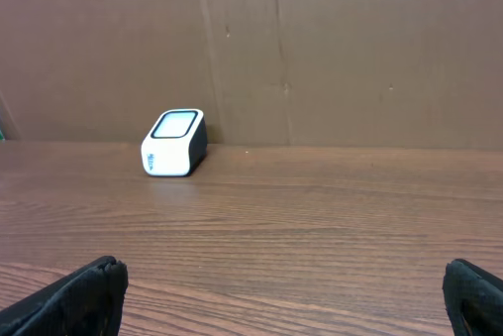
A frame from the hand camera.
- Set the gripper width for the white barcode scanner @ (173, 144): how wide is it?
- 11.1 centimeters wide.
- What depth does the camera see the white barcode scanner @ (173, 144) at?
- Roughly 54.9 centimeters from the viewpoint.
